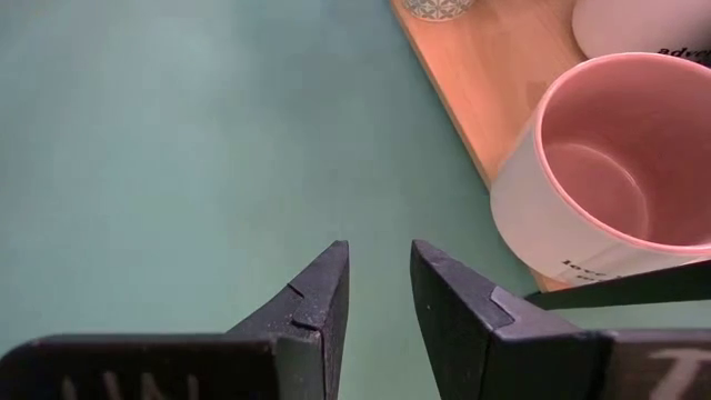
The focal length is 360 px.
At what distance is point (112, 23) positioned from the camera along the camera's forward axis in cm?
43.2

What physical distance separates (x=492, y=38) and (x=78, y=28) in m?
0.48

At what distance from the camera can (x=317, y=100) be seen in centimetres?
35.5

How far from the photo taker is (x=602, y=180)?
0.23m

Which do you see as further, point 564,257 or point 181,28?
point 181,28

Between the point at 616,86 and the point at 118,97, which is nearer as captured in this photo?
the point at 616,86

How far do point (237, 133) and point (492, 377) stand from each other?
1.101 feet

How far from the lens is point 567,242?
0.17 meters

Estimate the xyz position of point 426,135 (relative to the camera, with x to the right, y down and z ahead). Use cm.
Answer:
(6.6, -5.8, 32.6)

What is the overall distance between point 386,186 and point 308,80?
0.461 ft

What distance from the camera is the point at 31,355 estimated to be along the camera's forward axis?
3.3 centimetres

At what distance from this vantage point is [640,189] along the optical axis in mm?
219

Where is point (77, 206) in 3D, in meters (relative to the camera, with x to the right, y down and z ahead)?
(-0.267, 0.007, 0.347)

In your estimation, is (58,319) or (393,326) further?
(58,319)

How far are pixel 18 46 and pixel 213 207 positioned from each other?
1.176 feet

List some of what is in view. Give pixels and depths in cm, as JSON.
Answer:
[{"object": "pink-inside mug", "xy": [622, 167], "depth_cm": 22.5}, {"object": "wooden tray", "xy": [489, 78], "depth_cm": 28.6}]

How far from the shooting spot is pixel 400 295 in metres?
0.28

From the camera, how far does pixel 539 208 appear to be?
0.549 feet
